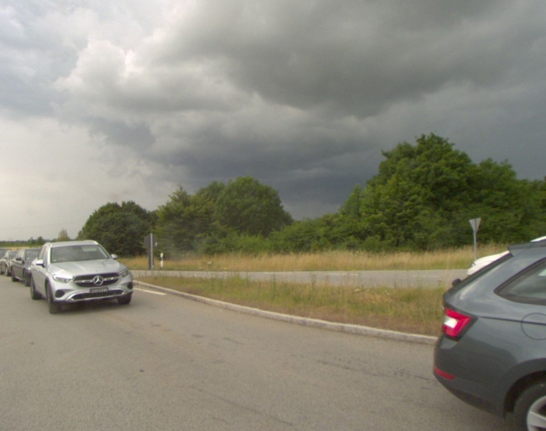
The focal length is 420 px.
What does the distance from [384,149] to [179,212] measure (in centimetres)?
1932

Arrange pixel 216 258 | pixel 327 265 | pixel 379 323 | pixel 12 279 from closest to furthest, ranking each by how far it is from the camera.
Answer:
pixel 379 323 < pixel 12 279 < pixel 327 265 < pixel 216 258

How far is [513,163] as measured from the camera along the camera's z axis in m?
34.9

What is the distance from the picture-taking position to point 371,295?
9.42 m

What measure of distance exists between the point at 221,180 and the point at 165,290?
3668 cm

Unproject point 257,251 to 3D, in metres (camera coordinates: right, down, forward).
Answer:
(-1.44, 2.86, 32.87)

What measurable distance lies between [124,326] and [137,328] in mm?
425

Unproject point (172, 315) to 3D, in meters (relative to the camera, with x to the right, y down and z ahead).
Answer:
(-2.24, 2.21, 8.89)

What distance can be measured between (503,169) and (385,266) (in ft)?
59.9

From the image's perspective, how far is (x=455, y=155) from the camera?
35.2m

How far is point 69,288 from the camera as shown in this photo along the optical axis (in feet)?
27.6

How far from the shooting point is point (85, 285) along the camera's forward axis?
8.69 m

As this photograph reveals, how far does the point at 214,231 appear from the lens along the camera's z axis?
3485 cm

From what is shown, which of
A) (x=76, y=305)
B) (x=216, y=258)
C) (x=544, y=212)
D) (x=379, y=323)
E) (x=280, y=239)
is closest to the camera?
(x=379, y=323)

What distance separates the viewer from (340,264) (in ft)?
73.8

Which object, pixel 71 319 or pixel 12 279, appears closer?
pixel 71 319

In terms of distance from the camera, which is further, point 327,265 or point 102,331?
point 327,265

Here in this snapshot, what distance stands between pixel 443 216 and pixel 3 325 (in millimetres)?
31608

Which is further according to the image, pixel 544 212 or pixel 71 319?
pixel 544 212

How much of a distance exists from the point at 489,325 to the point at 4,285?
18671mm

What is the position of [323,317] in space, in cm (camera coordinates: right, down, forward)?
(84, 181, 741)

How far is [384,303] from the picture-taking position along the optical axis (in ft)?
27.8

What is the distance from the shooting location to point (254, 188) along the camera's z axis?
133 ft
